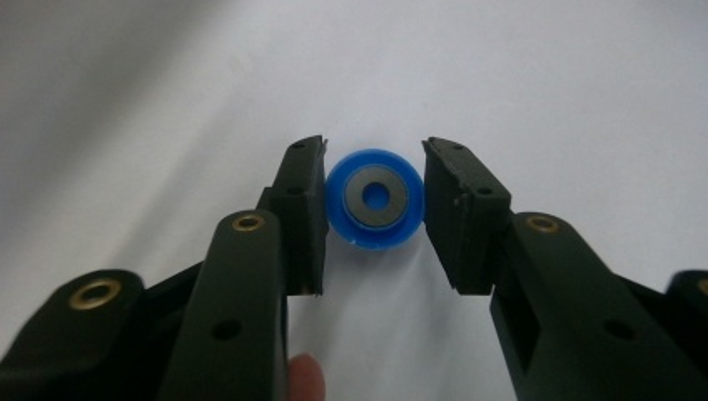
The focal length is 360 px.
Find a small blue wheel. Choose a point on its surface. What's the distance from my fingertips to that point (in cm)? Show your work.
Where the fingertips would meet: at (369, 184), depth ≈ 10.8 cm
Small blue wheel: at (373, 228), depth ≈ 9.6 cm
Ahead = object depth − fingertip depth = 9.6 − 10.8 = -1.2 cm
Right of the fingertips ≈ 0.0 cm
Down from the fingertips ≈ 1.2 cm
Straight-line distance = √(ahead² + right² + down²) = √((-1.2)² + 0.0² + 1.2²) = 1.7 cm
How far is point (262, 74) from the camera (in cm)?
13.6
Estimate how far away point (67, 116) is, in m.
0.12
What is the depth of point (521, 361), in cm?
6.7
